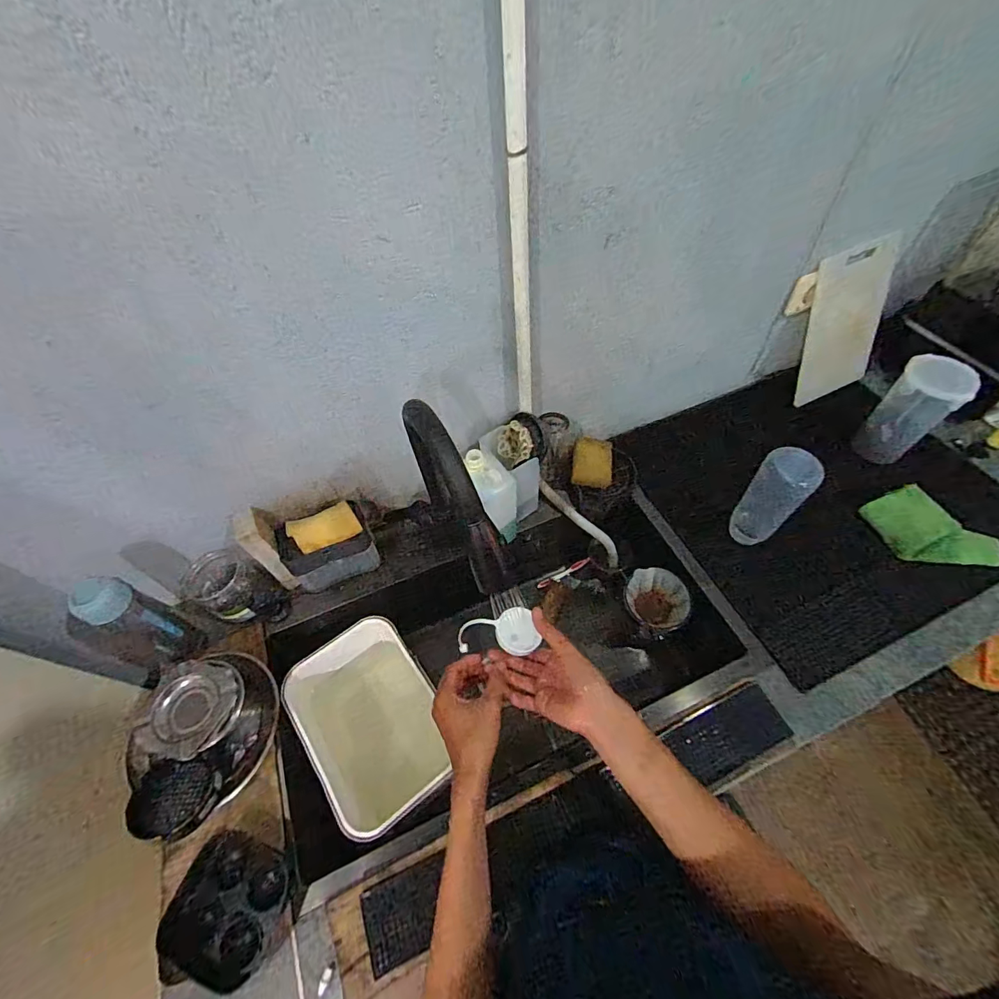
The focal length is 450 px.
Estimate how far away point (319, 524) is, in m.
0.725
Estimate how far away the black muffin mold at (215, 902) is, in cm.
54.5
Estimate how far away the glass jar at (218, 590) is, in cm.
76.3
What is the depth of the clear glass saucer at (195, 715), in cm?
63.8
